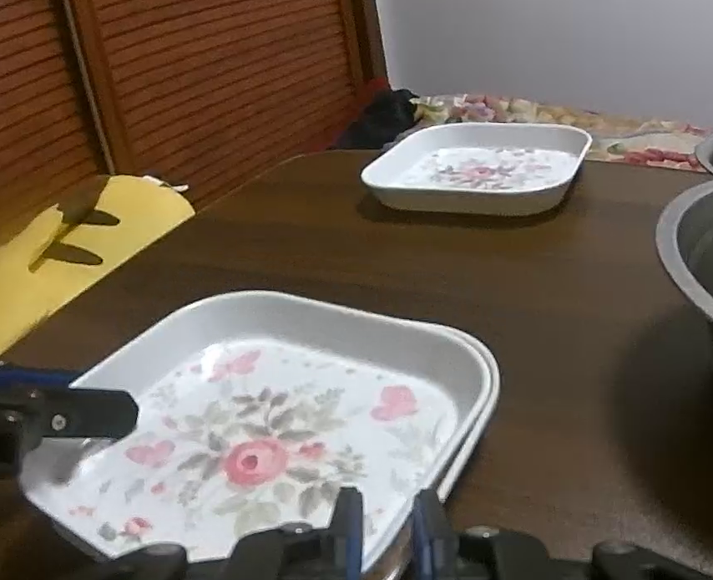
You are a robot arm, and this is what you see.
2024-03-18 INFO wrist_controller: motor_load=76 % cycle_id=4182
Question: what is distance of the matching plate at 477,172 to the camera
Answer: approximately 17.1 inches

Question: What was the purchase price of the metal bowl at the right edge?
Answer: The photo does not reveal its price.

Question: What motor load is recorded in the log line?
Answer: 76 %

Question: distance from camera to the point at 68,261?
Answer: approximately 28.1 inches

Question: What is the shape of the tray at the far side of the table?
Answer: It is roughly rectangular with rounded corners.

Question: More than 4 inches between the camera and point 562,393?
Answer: yes

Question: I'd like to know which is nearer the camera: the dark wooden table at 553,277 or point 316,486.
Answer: point 316,486

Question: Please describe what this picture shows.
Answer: The picture shows white floral trays on a dark wooden table, with part of a metal bowl at the right, a yellow item at the left, and dark gripper parts in the foreground.

